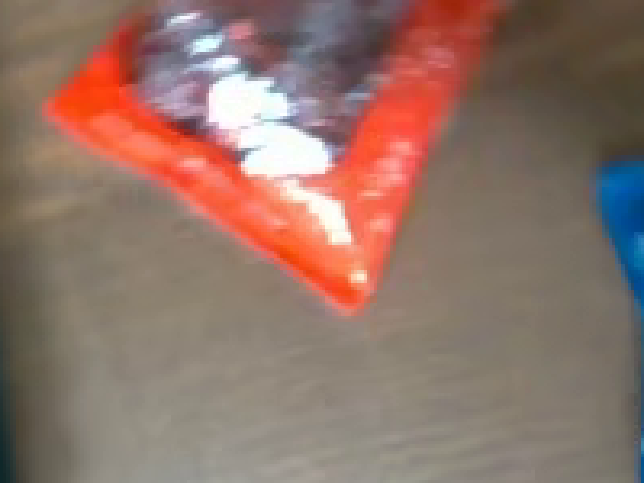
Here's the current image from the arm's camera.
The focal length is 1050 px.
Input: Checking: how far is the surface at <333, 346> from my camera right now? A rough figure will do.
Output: I'd estimate 31 cm.
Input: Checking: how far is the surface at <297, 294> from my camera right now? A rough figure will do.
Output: I'd estimate 31 cm.
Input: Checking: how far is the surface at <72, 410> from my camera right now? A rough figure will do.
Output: I'd estimate 31 cm.
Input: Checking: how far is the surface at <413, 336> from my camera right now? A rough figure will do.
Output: I'd estimate 31 cm.
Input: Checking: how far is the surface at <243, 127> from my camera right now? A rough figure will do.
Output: I'd estimate 29 cm.
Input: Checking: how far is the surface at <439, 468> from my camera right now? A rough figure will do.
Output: I'd estimate 30 cm.
